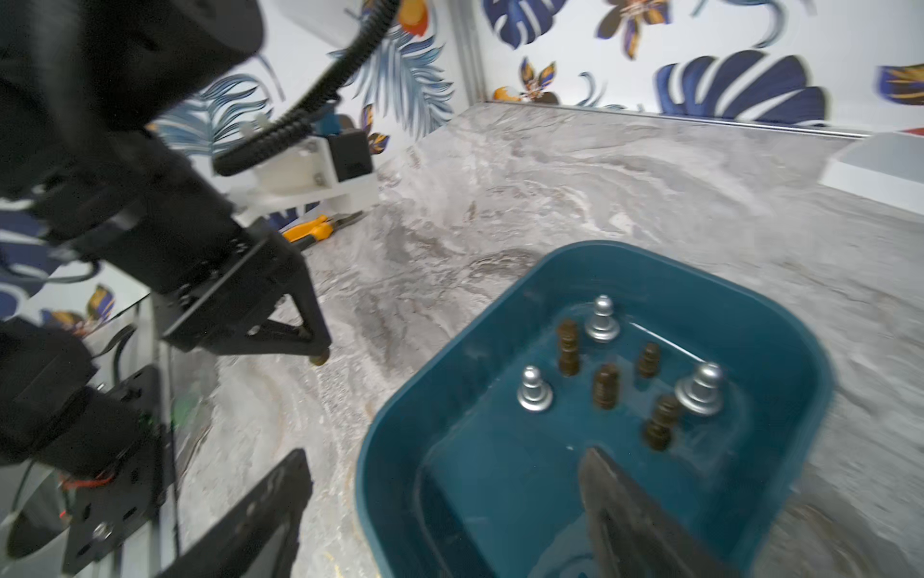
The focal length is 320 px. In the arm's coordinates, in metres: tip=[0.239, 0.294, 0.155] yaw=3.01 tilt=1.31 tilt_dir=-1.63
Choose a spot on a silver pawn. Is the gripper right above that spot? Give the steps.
Silver pawn: pixel (601, 326)
Spot straight below the gripper: (511, 566)
Gap right in the picture ≈ 0.094 m
Gap up in the picture ≈ 0.137 m
Picture right, in the arm's axes = (cos(yaw), sin(yaw)) = (cos(3.01), sin(3.01)) = (-0.991, 0.131)
Picture up, in the arm's axes = (-sin(yaw), cos(yaw)) = (-0.131, -0.991)
Move = gap right × picture right + gap up × picture up = 0.094 × (-0.991, 0.131) + 0.137 × (-0.131, -0.991) = (-0.111, -0.123) m
New position = tip + move = (0.239, 0.294) + (-0.111, -0.123) = (0.128, 0.171) m
Length of the move = √((-0.111)² + (-0.123)²) = 0.166 m
Lined up (within 0.02 m)? 0.166 ≥ 0.02, so no
